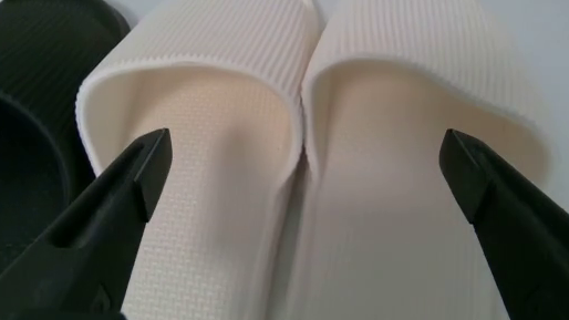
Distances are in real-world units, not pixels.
Euclidean the spot at pixel (347, 179)–the spot at pixel (121, 89)	10.9 cm
the spot at pixel (4, 196) depth from viewpoint	15.8 cm
the spot at pixel (121, 89) distance from lens	15.7 cm
viewer distance to the spot at pixel (347, 179)	16.8 cm
the spot at pixel (179, 292) range from camera	15.0 cm
depth at the spot at pixel (158, 244)	15.6 cm
